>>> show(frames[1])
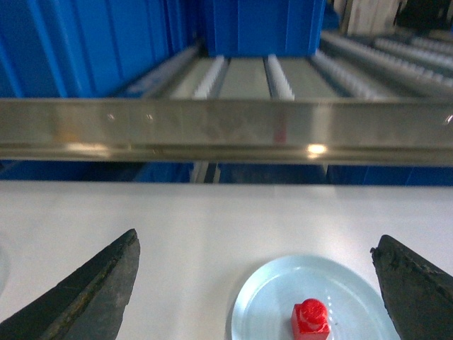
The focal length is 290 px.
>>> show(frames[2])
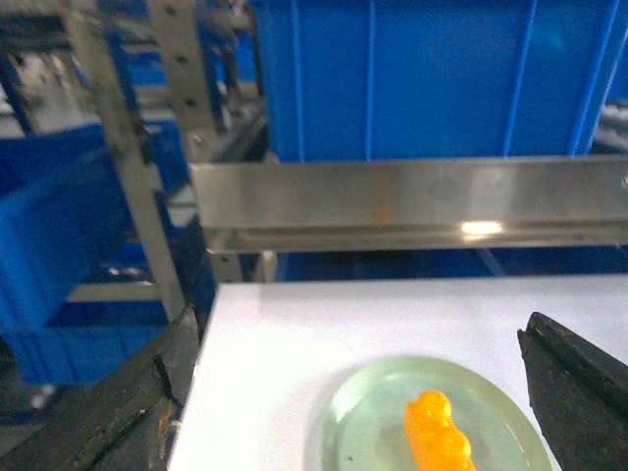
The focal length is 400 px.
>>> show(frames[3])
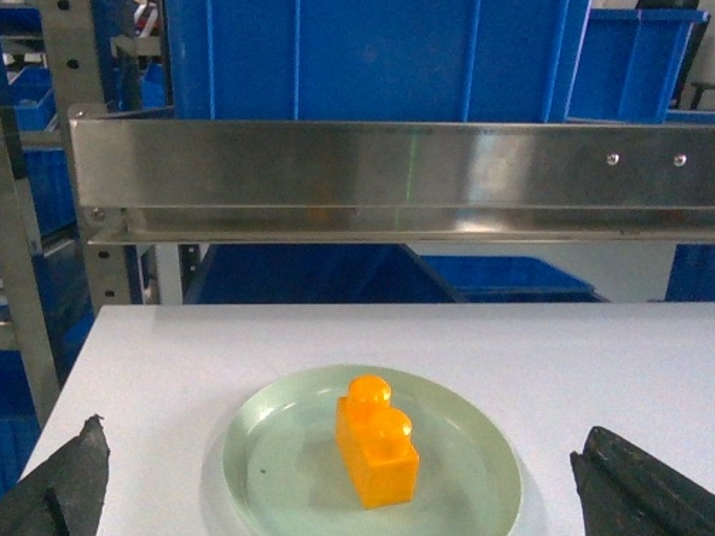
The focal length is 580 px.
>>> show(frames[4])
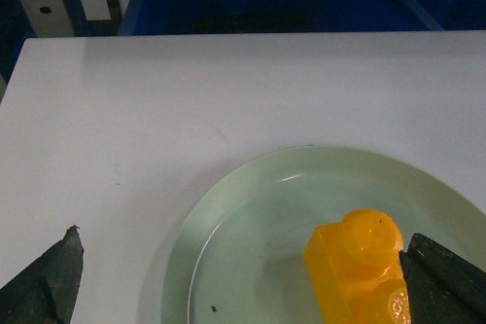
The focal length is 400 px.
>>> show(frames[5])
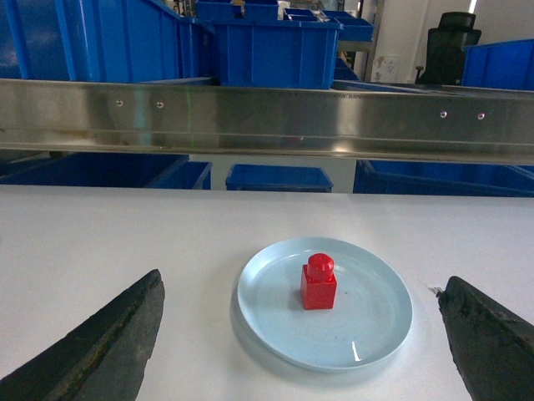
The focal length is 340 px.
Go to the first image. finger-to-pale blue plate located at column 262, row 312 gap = 27.4 cm
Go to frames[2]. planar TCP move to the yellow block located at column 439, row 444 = right 7.5 cm, then down 20.2 cm
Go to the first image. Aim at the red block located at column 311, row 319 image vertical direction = down
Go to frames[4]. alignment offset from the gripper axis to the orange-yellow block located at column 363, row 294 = right 5.4 cm, then down 5.4 cm
